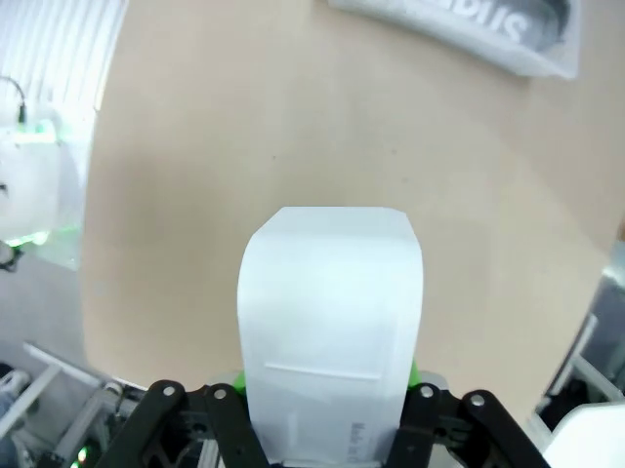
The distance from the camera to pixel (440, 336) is 32.1 cm.
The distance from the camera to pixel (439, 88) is 25.6 cm.
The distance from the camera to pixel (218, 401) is 10.0 cm.
